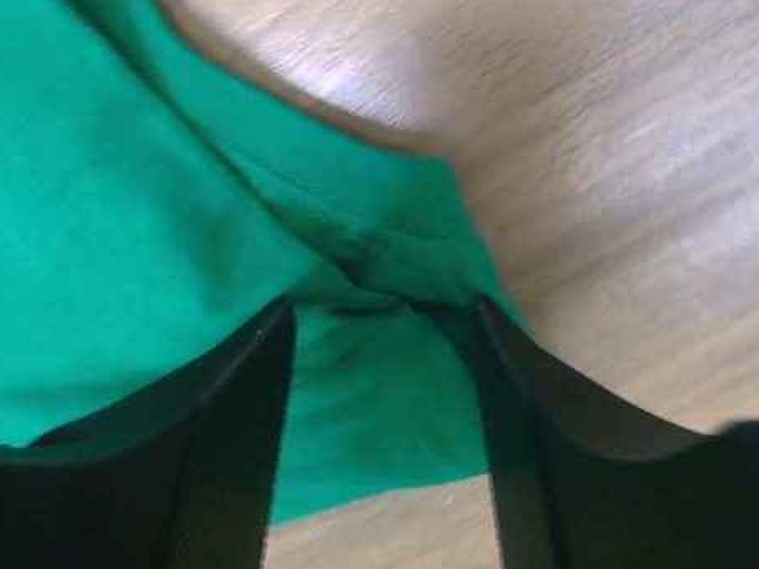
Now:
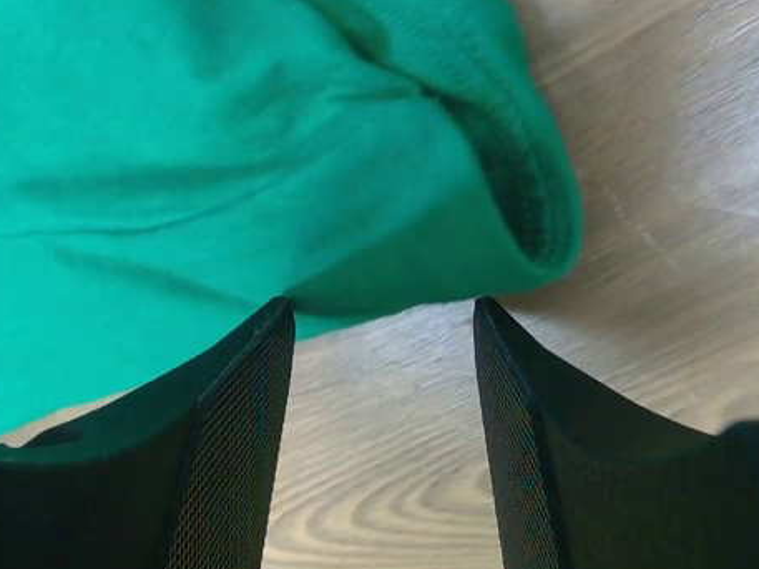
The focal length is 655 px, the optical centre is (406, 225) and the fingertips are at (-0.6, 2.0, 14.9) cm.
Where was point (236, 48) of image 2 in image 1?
[242, 282]
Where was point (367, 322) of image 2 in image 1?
[372, 496]
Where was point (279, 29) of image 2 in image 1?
[281, 265]
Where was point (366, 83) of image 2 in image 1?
[361, 303]
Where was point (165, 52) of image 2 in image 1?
[175, 288]
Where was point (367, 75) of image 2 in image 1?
[362, 296]
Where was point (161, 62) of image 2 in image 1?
[171, 296]
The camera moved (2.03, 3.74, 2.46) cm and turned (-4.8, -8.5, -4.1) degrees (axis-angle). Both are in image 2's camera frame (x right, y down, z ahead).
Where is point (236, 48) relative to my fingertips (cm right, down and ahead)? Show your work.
Match in image 1: (242, 282)
Lens distortion: small
Corrected for the turn = (242, 282) rotated by (4.8, 8.5, 4.1) degrees = (341, 218)
Parallax in y = 218 − 48 = 170 px
Pixels from centre = 218 − 225 = -7 px
Depth = (focal length × move down − pixels from centre × move ahead) / parallax = (655 × 3.74 − (-7) × 2.46) / 170 = (2449.7 − (-17.22)) / 170 = 2466.92 / 170 = 14.5 cm
Right of the camera = (x − centre x) × depth / focal length = (236 − 406) × 14.5 / 655 = -3.8 cm
Down from the camera = (y − centre y) × depth / focal length = (48 − 225) × 14.5 / 655 = -3.9 cm
Offset = (right, down, depth) − fingertips = (-3.8, -3.9, 14.5) − (-0.6, 2.0, 14.9) = (-3.2, -5.9, -0.4) cm
Is that point where the fingertips would close? no
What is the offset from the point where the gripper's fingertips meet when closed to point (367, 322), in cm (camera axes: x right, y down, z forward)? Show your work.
Match in image 1: (372, 496)
Lens distortion: small
Corrected for the turn = (372, 496) rotated by (4.8, 8.5, 4.1) degrees = (452, 434)
Parallax in y = 434 − 322 = 112 px
Pixels from centre = 434 − 225 = 209 px
Depth = (focal length × move down − pixels from centre × move ahead) / parallax = (655 × 3.74 − 209 × 2.46) / 112 = (2449.7 − 514.14) / 112 = 1935.56 / 112 = 17.3 cm
Right of the camera = (x − centre x) × depth / focal length = (367 − 406) × 17.3 / 655 = -1.0 cm
Down from the camera = (y − centre y) × depth / focal length = (322 − 225) × 17.3 / 655 = 2.6 cm
Offset = (right, down, depth) − fingertips = (-1.0, 2.6, 17.3) − (-0.6, 2.0, 14.9) = (-0.4, 0.6, 2.4) cm
Is that point where the fingertips would close? no
